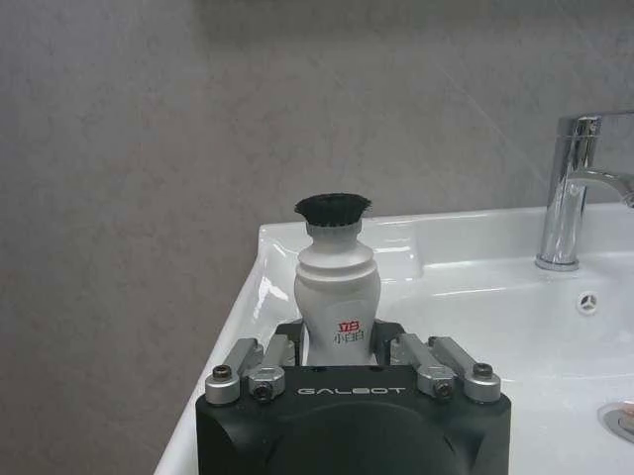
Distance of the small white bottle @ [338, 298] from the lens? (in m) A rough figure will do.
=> It's about 0.19 metres away.
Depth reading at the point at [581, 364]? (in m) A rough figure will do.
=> 0.46 metres from the camera.
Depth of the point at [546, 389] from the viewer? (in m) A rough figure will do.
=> Estimated at 0.44 metres.
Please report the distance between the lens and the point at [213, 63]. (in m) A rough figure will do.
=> It's roughly 0.50 metres from the lens.
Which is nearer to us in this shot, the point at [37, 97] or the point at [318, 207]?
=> The point at [318, 207] is closer to the camera.
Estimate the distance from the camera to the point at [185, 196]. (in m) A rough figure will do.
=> Maybe 0.54 metres.
